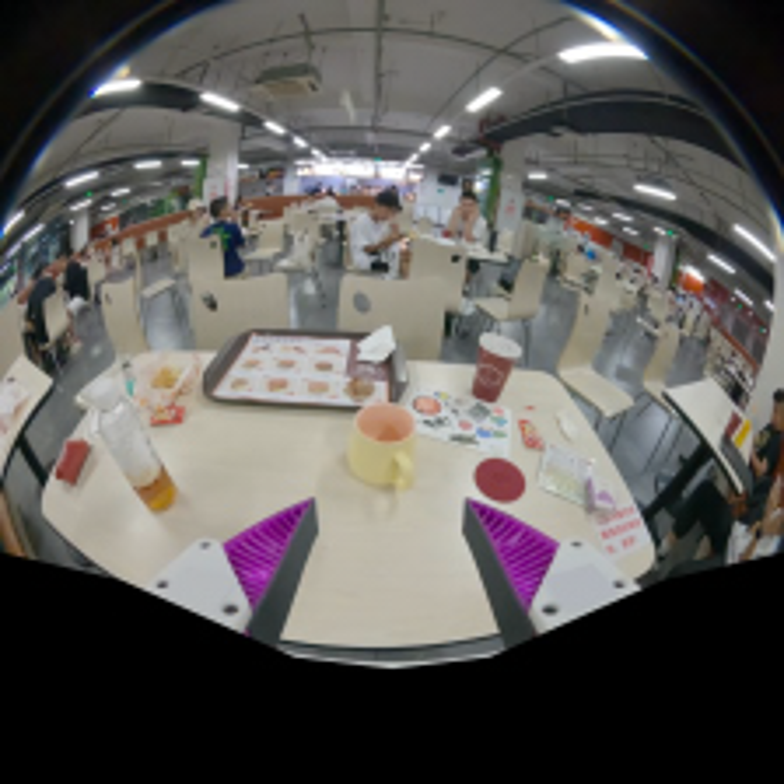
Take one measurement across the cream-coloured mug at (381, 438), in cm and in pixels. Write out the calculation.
True span ≈ 11.7 cm
Endpoints: (381, 404), (381, 484)
Apparent span = 484 − 404 = 80 px
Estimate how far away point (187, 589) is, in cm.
6.0
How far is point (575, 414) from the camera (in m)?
0.625
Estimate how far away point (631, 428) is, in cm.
188.5
